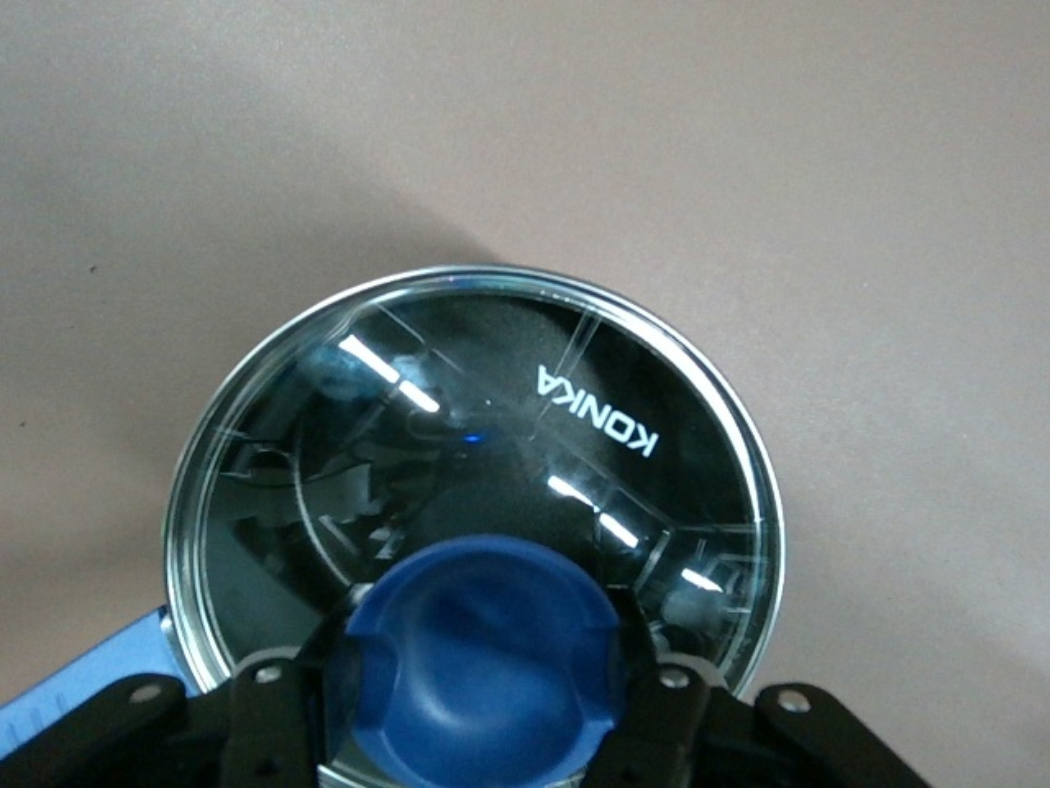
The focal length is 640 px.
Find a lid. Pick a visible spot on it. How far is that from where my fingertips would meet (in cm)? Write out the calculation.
Where the fingertips would meet: pixel (490, 641), depth ≈ 16.4 cm
Lid: pixel (438, 403), depth ≈ 17.3 cm
Forward = object depth - fingertip depth = 17.3 - 16.4 = 0.9 cm
Right of the fingertips ≈ -1.4 cm
Down from the fingertips ≈ -6.2 cm
Distance = sqrt(forward^2 + right^2 + down^2) = sqrt(0.9^2 + (-1.4)^2 + (-6.2)^2) = 6.4 cm
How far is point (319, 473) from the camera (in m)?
0.17
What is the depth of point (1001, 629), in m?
0.29
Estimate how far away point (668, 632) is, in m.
0.18
